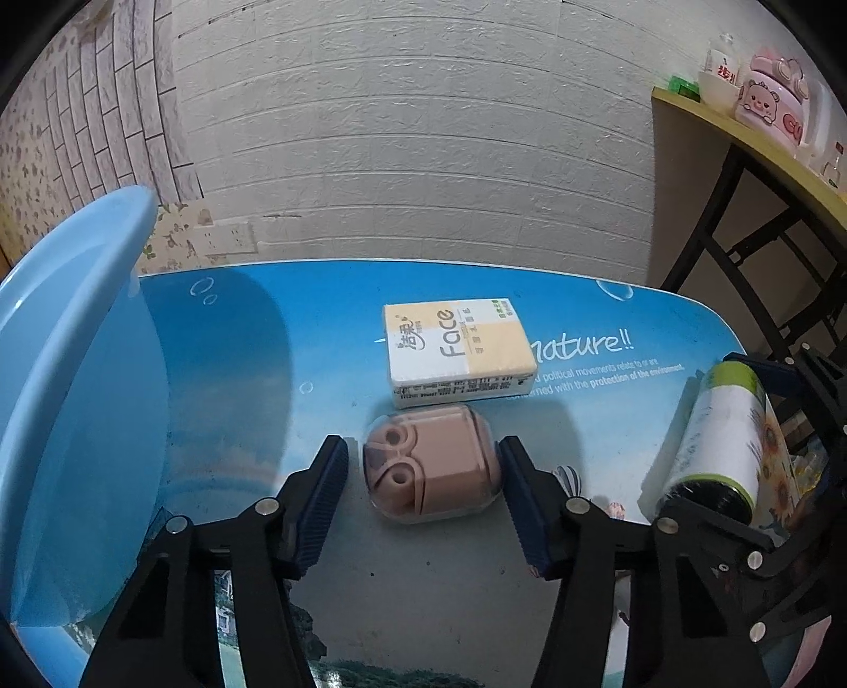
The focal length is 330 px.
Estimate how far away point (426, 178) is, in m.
0.54
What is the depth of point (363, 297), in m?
0.19
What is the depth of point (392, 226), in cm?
63.4
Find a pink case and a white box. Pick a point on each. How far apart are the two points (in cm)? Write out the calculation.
Pink case: pixel (430, 464), depth ≈ 10.0 cm
White box: pixel (451, 352), depth ≈ 13.5 cm
Gap across the image ≈ 3.7 cm
Depth gap = 13.5 - 10.0 = 3.5 cm
Straight-line distance = √(gap across the image² + depth gap²) = √(3.7² + 3.5²) = 5.1 cm
